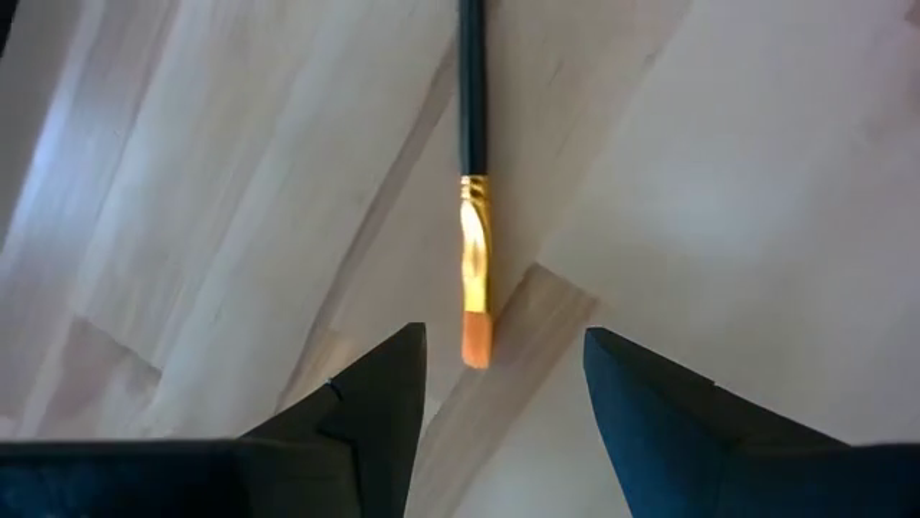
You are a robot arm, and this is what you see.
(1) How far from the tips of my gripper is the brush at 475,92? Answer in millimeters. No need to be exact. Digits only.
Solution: 68
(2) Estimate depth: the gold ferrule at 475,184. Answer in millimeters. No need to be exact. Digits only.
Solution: 130
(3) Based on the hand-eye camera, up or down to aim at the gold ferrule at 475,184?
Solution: up
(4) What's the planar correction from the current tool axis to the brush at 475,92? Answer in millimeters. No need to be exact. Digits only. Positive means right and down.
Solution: -7, -56
